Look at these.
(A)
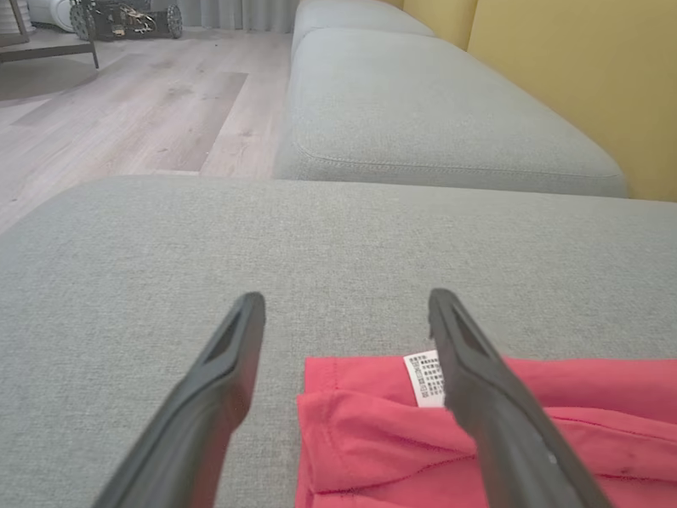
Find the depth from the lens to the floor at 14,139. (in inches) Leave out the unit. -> 53.5
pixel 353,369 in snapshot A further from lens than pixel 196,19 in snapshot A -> No.
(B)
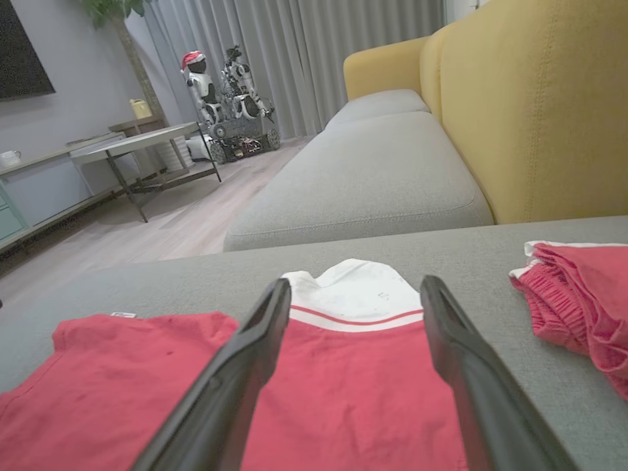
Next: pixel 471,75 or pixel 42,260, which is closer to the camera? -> pixel 471,75
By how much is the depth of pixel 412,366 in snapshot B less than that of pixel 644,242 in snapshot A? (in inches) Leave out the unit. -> 5.8
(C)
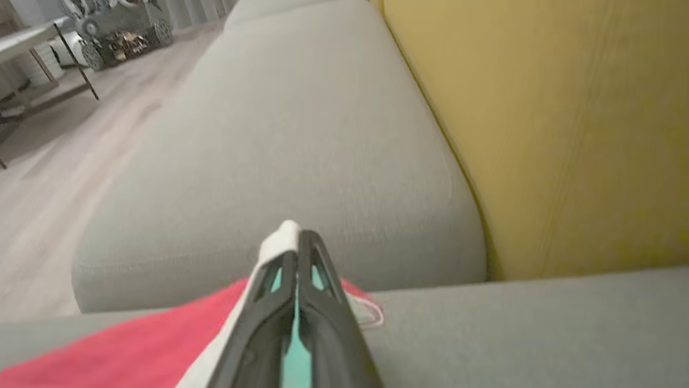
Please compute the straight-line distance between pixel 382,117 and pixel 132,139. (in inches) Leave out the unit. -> 54.9
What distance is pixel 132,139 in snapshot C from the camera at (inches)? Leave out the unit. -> 61.0
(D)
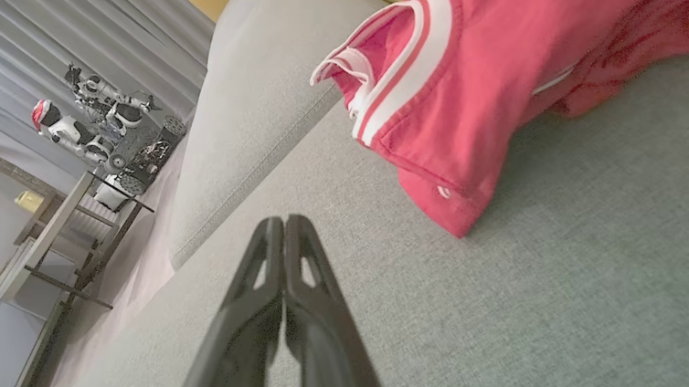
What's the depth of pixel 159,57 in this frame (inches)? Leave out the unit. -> 141.1
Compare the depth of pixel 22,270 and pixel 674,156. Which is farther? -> pixel 22,270
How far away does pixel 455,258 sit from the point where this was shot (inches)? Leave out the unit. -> 8.9
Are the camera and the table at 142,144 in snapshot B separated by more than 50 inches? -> Yes.
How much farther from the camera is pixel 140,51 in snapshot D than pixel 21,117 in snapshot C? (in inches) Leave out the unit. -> 66.6
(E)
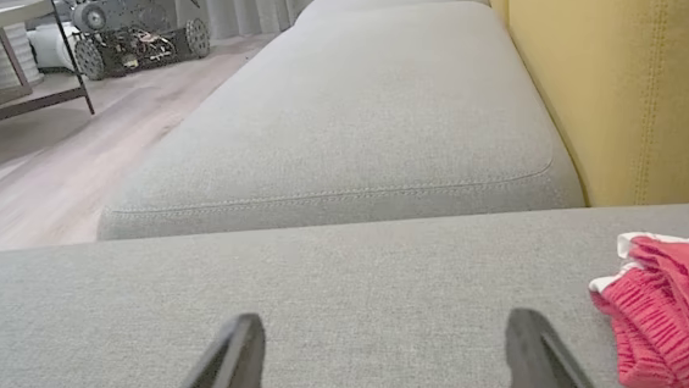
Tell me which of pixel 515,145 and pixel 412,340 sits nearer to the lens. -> pixel 412,340
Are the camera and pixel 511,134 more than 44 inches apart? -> No.
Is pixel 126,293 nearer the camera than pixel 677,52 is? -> Yes.
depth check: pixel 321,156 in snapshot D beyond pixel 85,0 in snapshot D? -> No.
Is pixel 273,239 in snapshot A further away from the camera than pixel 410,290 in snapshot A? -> Yes.
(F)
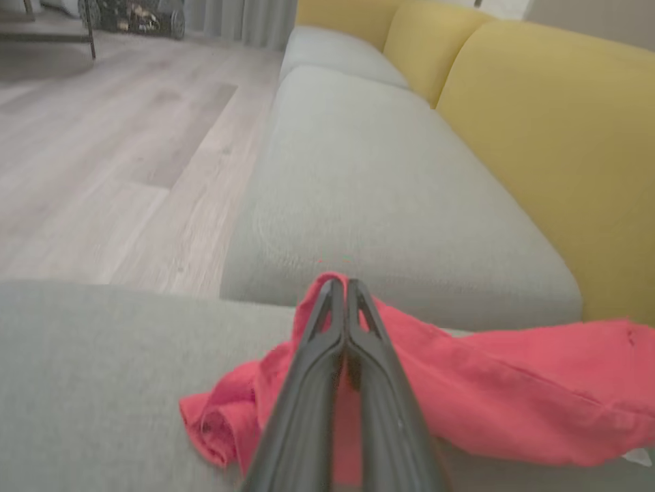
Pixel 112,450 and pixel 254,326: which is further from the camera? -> pixel 254,326
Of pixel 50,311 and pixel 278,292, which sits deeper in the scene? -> pixel 278,292
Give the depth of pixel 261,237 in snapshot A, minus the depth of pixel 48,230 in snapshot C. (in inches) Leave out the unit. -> -30.1
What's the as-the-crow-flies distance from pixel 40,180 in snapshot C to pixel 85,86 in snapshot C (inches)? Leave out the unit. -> 35.4
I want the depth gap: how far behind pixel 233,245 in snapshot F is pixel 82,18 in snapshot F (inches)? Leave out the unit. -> 72.6
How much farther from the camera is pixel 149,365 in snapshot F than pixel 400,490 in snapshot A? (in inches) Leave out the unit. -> 2.2
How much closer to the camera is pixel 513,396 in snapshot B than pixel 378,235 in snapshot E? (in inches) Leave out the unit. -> 15.6
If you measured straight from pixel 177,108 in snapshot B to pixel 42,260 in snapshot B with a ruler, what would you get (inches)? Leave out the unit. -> 101.0
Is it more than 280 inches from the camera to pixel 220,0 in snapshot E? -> No.
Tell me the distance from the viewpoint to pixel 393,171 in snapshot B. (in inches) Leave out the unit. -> 28.3
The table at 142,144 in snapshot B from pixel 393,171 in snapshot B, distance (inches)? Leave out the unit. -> 74.0
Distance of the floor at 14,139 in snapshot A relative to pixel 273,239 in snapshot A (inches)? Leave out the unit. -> 58.4
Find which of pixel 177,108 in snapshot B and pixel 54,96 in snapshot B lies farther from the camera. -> pixel 177,108 in snapshot B
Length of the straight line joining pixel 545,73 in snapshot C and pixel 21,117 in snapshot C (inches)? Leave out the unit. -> 98.0
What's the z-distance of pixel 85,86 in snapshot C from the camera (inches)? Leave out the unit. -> 80.4
